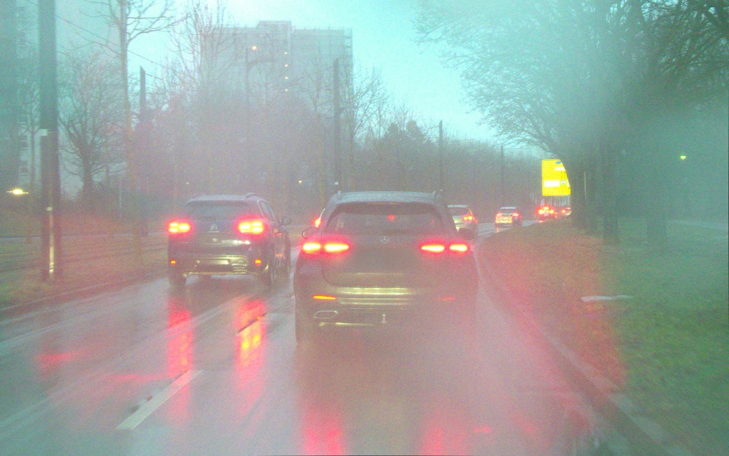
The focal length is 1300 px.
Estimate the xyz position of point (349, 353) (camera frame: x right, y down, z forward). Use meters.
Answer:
(-0.12, 1.22, 12.31)

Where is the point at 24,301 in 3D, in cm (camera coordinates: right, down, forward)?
(-451, 104, 1737)

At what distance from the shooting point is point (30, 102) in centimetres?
4962

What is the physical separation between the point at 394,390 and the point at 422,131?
2431 mm

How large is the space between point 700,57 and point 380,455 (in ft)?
62.7

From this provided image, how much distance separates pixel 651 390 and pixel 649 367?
1252 millimetres

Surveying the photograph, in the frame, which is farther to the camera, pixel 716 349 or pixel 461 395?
pixel 461 395

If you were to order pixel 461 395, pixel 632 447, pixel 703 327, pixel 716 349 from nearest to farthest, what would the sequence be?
pixel 632 447 < pixel 716 349 < pixel 461 395 < pixel 703 327

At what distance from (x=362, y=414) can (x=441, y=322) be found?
1.13m

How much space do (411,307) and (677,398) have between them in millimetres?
3595

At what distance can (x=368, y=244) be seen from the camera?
12317 millimetres

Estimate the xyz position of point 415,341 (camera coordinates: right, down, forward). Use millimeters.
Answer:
(510, 1108, 12310)

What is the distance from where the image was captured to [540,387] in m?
12.1

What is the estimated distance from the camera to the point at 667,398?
9108mm

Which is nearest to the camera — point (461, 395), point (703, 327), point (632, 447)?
point (632, 447)

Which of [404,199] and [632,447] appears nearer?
[632,447]

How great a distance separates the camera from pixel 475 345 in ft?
40.3

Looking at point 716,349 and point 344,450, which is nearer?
point 716,349

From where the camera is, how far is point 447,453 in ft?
39.9

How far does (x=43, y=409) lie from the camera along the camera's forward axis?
9.50m

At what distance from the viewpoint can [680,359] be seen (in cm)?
1094

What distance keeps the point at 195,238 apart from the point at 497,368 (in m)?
10.8

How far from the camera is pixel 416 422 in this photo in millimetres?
12150
